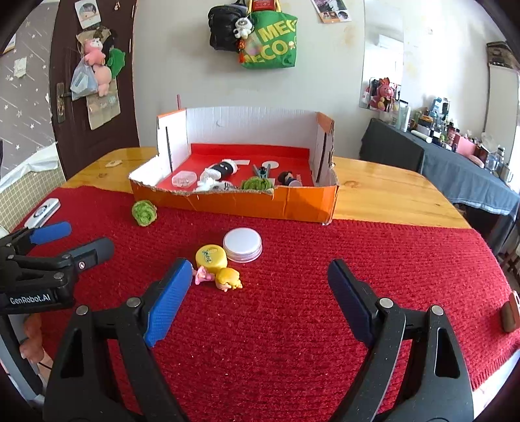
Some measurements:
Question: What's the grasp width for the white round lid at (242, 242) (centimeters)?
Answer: about 3.8 centimeters

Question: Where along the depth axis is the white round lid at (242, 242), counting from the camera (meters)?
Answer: about 0.195 meters

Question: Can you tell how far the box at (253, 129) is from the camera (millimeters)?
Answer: about 386 millimeters

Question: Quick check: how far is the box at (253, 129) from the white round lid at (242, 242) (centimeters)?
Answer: about 27.1 centimeters

